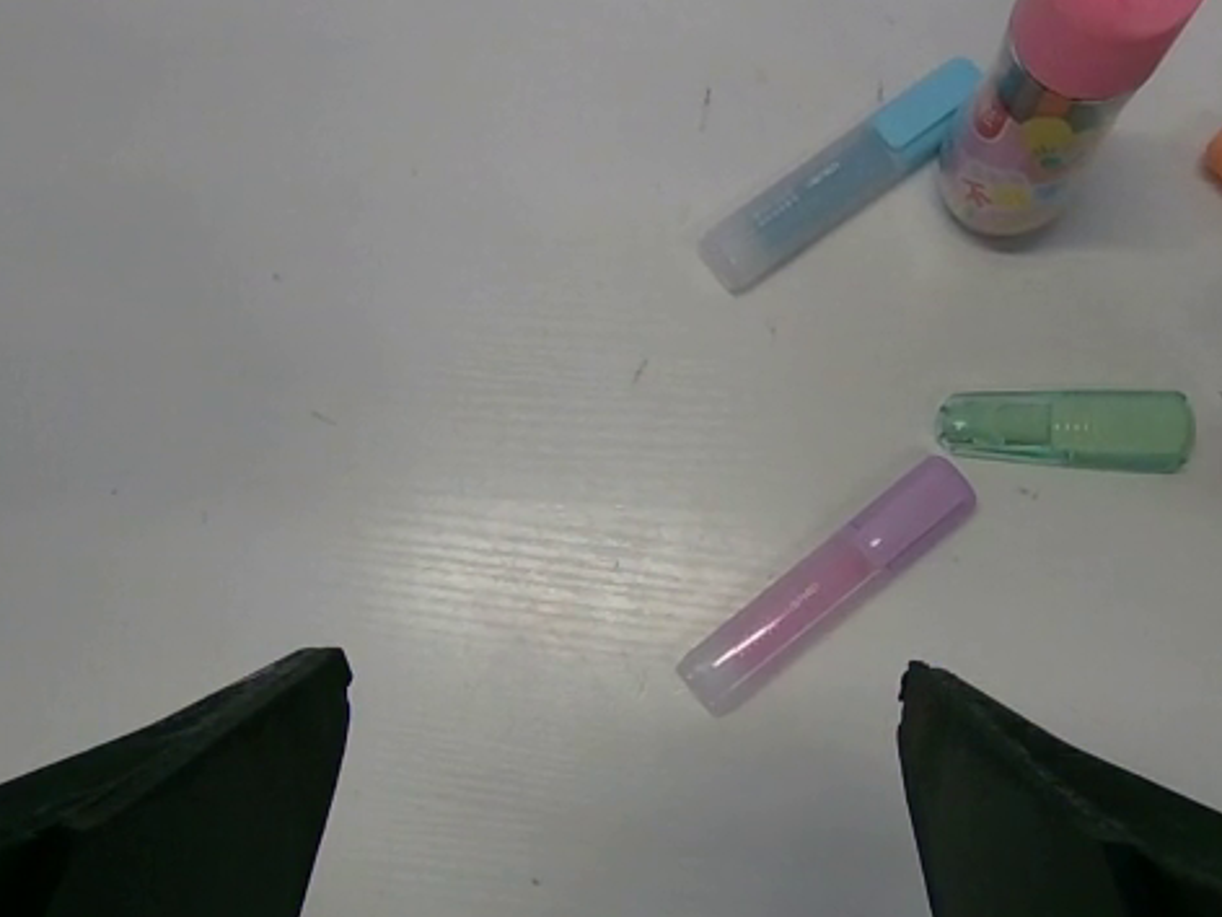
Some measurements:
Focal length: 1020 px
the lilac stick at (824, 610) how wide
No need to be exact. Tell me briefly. 23 millimeters, roughly.
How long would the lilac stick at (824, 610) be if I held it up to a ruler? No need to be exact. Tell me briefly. Somewhere around 117 millimeters.
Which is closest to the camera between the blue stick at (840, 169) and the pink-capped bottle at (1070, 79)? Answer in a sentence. The pink-capped bottle sits closer.
